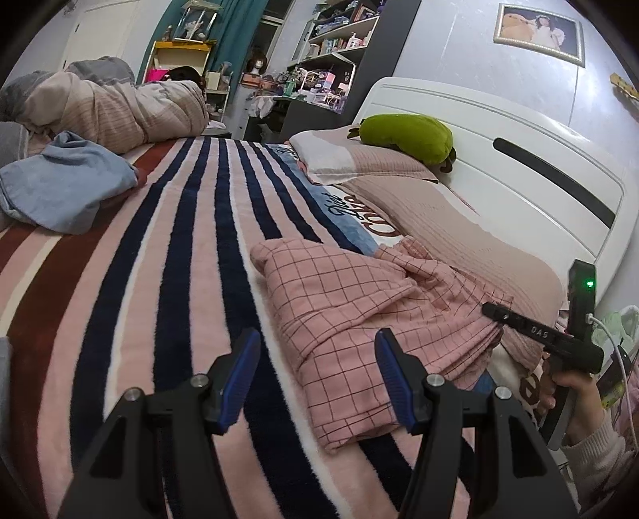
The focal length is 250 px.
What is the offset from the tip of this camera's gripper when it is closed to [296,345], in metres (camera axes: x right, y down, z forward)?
(-0.015, 0.023, 0.047)

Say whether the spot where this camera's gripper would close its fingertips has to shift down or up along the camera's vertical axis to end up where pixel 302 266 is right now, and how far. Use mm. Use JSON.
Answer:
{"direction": "up", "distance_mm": 37}

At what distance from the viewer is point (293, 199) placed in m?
0.540

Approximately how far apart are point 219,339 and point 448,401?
0.595ft

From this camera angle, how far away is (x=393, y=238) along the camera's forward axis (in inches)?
20.45

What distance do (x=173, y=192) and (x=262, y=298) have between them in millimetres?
316

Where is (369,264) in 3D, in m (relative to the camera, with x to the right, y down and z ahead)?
(0.049, -0.005, 0.227)

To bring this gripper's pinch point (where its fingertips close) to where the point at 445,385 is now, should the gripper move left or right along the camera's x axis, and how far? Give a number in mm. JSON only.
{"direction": "right", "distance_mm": 46}

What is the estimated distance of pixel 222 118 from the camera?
2.091 meters

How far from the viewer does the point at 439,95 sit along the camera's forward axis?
2.674 ft

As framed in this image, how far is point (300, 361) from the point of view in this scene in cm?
17.3

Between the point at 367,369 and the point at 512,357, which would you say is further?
the point at 512,357

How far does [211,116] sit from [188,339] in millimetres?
2568

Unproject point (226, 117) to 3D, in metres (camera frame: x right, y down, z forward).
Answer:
(-1.013, -1.695, 2.241)

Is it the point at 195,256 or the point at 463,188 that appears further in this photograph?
the point at 463,188

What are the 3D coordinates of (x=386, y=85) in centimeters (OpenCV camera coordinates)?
(40.4, -106.1, 108.5)

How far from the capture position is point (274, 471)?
4.59 inches

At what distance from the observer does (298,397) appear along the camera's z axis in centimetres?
16.9

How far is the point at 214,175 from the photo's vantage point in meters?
0.540

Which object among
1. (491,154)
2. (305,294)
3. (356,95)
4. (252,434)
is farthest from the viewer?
(356,95)

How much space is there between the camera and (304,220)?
0.459 meters

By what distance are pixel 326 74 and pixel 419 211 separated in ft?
5.949

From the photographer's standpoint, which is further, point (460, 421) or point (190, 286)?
point (190, 286)

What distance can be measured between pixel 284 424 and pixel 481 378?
252mm

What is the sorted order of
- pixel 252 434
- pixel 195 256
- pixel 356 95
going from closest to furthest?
pixel 252 434
pixel 195 256
pixel 356 95

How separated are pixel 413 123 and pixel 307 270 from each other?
2.688 ft

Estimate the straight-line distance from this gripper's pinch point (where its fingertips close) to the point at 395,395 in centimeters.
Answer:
5.8
